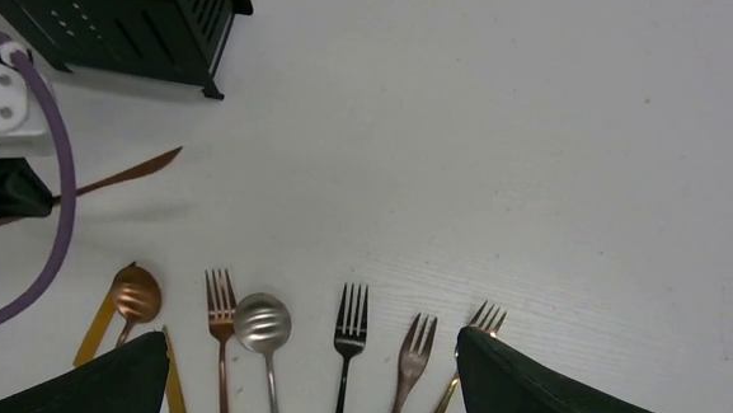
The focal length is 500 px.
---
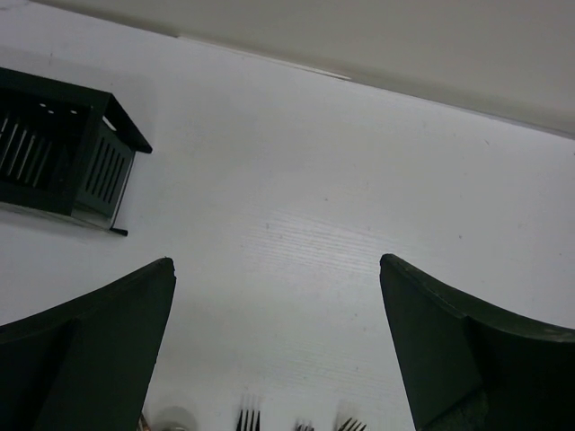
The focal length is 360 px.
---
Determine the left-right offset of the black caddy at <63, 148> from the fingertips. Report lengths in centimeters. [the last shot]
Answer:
left 23.7 centimetres
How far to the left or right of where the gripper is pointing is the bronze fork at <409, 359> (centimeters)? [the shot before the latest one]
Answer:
right 7.2 centimetres
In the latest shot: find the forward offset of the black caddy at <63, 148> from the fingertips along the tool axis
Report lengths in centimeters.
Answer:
22.0 centimetres
